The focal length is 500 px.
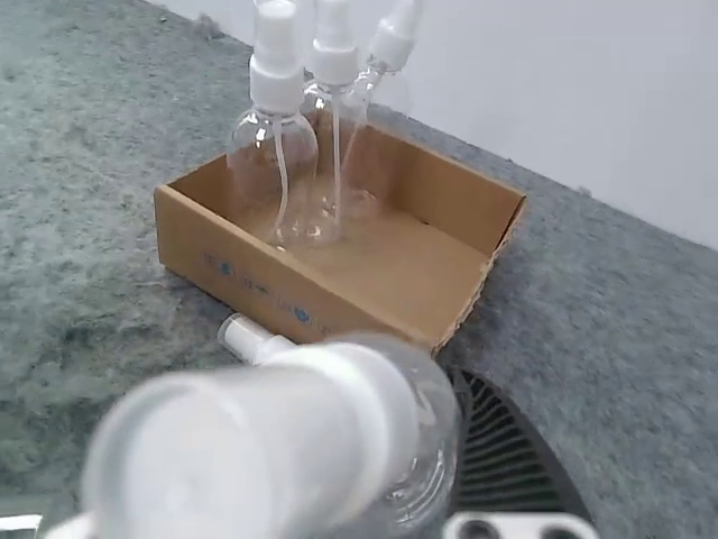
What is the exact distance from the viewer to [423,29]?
0.427 metres

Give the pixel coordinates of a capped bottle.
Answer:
(281, 449)

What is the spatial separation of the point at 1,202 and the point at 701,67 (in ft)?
1.513

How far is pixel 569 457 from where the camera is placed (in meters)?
0.249

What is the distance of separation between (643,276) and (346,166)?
0.760ft

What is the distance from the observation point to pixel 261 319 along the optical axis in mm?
260

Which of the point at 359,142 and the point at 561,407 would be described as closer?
the point at 561,407

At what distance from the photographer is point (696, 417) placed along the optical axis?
0.284 m

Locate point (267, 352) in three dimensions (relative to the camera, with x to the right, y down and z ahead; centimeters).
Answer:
(-4.8, 3.8, 23.5)

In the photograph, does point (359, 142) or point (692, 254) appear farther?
point (692, 254)

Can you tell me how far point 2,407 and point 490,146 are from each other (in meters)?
0.398

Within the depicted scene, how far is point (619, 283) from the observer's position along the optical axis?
357 millimetres

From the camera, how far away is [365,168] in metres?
0.337

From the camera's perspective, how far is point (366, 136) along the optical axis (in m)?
0.311

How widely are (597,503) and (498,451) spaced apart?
0.181m

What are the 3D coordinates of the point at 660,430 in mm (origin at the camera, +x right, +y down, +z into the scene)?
(156, 86, 272)

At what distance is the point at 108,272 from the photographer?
0.272 metres

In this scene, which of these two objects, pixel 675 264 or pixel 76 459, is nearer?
pixel 76 459
